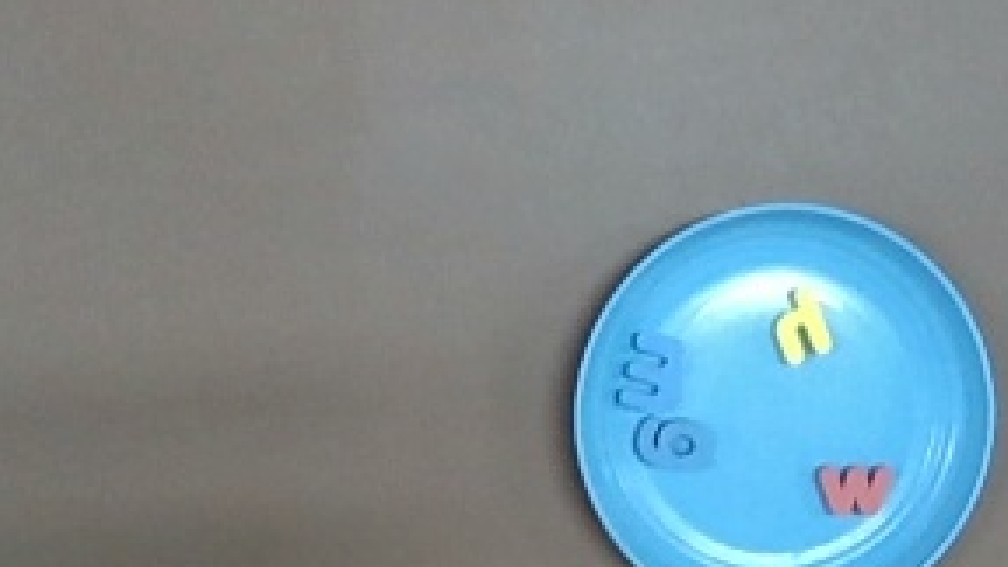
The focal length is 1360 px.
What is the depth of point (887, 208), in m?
0.655
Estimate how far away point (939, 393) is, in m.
0.649
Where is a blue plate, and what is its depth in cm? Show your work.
Position in the image: (782, 383)
Endpoints: (575, 414), (992, 414)
Size in the image = 992 - 575 = 417 px
Actual size ≈ 19.7 cm
Depth = focal length * actual size / size in the image = 1360 * 19.7 / 417 = 64.2 cm
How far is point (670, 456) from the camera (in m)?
0.648
